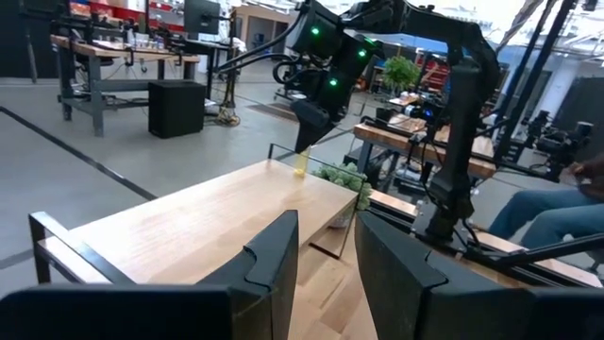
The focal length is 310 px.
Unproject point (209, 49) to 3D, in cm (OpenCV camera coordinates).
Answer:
(-122.7, -158.8, 393.2)

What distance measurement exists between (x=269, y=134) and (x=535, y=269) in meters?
3.593

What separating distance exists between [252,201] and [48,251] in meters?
0.237

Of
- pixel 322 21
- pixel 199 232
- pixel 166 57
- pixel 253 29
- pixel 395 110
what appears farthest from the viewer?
pixel 253 29

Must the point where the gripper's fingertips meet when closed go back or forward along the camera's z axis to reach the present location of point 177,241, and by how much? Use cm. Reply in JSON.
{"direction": "forward", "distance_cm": 23.5}

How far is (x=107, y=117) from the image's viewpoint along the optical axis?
11.345 feet

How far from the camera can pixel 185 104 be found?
10.766ft

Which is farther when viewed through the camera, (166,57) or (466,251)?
(166,57)

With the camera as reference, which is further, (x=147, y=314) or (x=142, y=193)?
(x=142, y=193)

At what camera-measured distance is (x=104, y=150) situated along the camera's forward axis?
8.895 ft

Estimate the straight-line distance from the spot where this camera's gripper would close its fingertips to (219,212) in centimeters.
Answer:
32.6

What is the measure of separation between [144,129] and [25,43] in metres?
1.930

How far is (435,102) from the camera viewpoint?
167.9 centimetres

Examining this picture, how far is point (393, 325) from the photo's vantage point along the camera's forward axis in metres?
0.073

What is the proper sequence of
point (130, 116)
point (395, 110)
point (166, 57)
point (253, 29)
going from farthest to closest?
1. point (253, 29)
2. point (130, 116)
3. point (166, 57)
4. point (395, 110)

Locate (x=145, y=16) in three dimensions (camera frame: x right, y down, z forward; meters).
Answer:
(-1.807, -1.781, 3.457)

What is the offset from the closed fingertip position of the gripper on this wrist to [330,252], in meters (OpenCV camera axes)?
(0.044, 0.143, 0.510)

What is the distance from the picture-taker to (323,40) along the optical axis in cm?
45.0

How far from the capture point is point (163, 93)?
9.938ft

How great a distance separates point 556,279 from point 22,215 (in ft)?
7.977

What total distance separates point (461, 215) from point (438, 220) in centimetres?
5.0

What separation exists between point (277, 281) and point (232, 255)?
0.297m

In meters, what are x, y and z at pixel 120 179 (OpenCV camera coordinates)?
(-1.400, 0.057, 2.313)

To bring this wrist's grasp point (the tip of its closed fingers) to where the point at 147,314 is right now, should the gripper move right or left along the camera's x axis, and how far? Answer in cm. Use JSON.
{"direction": "left", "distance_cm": 2.8}

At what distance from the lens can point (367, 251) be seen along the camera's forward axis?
0.288 ft

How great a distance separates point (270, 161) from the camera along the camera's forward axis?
1.985 ft

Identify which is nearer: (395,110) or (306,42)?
(306,42)
